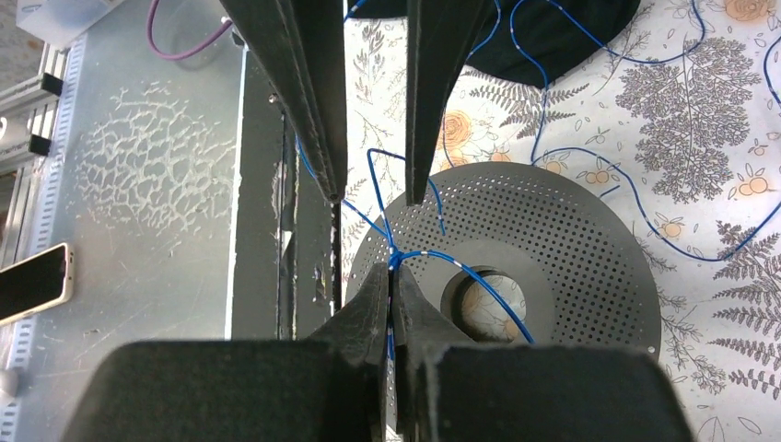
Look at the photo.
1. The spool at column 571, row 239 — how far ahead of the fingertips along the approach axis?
71 mm.
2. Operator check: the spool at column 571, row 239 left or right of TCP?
Right.
